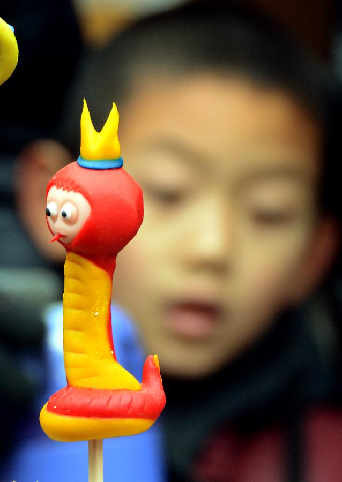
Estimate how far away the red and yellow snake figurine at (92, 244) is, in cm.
75.7
